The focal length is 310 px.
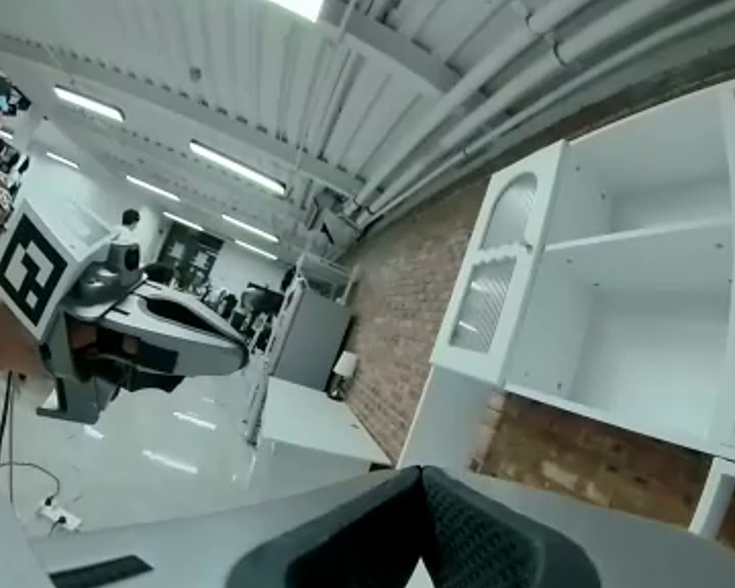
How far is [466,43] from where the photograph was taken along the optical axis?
56.10 inches

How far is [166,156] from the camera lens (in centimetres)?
422.8

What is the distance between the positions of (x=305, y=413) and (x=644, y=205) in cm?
181.5

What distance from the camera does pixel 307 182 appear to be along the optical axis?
3.864m

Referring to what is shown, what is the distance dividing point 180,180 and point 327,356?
468.0 cm

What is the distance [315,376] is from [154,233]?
6.310 metres

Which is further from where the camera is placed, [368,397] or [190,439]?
[190,439]

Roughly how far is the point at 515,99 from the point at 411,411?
1.585 metres

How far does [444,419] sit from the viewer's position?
85.5 cm

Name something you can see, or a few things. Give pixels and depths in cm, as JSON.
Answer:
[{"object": "brick wall", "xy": [613, 462], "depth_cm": 51.5}]

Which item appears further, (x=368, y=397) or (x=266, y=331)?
(x=266, y=331)

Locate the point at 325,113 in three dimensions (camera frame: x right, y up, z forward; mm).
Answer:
(-388, 1516, 2481)

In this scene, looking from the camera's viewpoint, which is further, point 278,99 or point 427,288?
point 278,99

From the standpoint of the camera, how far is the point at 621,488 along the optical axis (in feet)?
1.536

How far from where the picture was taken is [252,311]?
19.328 ft

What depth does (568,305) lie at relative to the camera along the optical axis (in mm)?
648

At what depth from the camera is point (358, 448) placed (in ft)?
4.733

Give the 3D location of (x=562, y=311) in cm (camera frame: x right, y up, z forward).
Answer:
(45.9, -3.6, 64.2)
